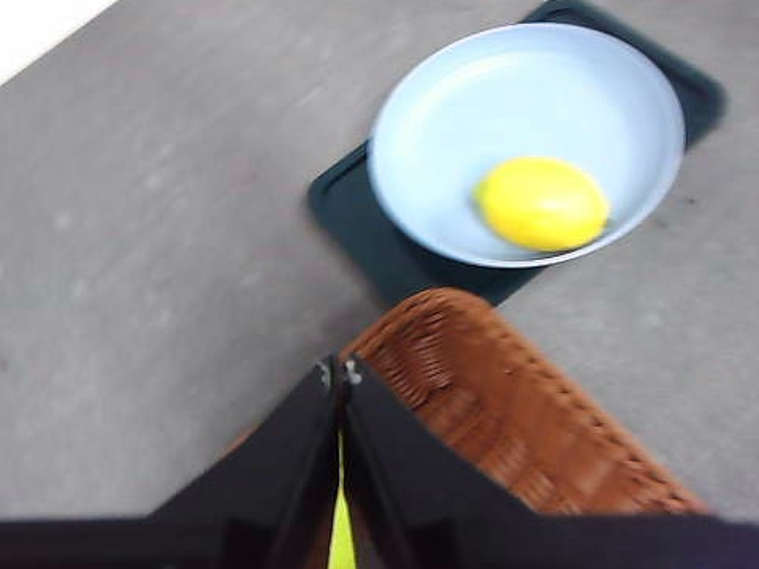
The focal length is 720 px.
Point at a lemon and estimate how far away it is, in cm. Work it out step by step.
Position in the image: (541, 202)
Edge pixels: (481, 183), (604, 224)
Size in pixels = sqrt((604 - 481)**2 + (224 - 183)**2) = 130 px
Actual size ~ 7.7 cm
Distance from the camera = focal length * actual size / size in pixels = 720 * 7.7 / 130 = 42.6 cm
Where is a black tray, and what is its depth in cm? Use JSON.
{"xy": [396, 263], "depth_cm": 50.4}
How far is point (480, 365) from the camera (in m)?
0.415
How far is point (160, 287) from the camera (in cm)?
55.2
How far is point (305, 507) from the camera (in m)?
0.088
